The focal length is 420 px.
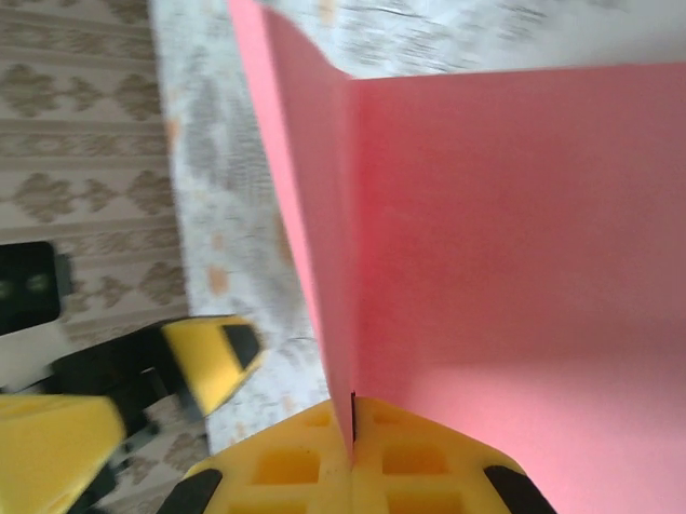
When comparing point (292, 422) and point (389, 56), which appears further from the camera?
point (389, 56)

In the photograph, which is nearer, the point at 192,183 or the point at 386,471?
the point at 386,471

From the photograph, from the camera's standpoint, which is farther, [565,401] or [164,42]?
[164,42]

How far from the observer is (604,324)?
0.335 feet

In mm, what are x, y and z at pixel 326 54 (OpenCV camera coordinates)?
(-8, -99, 205)

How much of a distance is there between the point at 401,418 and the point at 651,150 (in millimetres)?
81

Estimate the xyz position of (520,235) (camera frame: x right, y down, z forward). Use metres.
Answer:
(0.047, -0.006, 0.111)

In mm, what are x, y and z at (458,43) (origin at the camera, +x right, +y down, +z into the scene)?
(38, -70, 137)

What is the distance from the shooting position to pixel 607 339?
4.02 inches

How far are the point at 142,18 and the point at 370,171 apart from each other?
2.184 ft

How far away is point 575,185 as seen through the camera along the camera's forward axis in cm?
10.2

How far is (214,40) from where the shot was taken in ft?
1.139

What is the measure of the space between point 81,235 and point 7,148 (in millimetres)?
140

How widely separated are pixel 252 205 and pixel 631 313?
26.8 centimetres

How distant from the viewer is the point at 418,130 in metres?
0.124

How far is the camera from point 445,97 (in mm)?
119

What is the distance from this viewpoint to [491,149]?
0.113 meters

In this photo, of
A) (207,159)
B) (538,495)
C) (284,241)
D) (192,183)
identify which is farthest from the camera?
(192,183)

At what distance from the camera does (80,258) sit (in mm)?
600

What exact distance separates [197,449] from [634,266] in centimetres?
74.8

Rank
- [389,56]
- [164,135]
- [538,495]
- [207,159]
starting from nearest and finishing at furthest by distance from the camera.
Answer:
[538,495], [389,56], [207,159], [164,135]

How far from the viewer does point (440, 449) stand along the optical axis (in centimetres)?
6.9

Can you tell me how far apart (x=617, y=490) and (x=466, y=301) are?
61mm
